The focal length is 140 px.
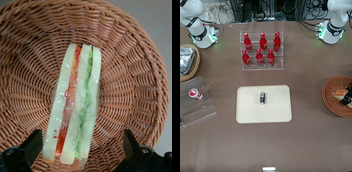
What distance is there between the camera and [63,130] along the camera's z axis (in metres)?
0.15

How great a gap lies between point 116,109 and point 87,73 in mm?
101

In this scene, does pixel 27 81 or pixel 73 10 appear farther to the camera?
pixel 27 81

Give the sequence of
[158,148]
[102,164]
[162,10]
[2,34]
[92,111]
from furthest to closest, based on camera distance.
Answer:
[158,148]
[102,164]
[162,10]
[2,34]
[92,111]

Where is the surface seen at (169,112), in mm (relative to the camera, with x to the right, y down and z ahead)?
(155, 49, 245)

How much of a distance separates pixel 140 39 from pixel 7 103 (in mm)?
241

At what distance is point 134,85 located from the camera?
0.743 ft

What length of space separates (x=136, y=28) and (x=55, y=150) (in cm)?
17.2

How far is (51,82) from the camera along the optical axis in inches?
9.72

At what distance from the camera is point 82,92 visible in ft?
0.53

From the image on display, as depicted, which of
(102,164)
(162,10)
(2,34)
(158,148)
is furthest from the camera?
(158,148)

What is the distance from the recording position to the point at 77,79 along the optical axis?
169 millimetres

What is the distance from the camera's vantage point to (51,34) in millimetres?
220

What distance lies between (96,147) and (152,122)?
0.12 m

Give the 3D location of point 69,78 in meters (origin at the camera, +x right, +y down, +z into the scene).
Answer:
(-0.019, -0.009, 0.170)

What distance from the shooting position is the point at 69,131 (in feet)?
0.50

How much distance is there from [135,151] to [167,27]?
0.688 ft

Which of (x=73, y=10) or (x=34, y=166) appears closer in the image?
(x=73, y=10)

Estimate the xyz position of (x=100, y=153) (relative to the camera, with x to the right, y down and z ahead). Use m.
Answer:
(0.027, 0.125, 0.251)

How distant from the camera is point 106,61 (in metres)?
0.22

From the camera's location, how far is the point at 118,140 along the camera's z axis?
0.797 ft

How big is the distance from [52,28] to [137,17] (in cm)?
13.4
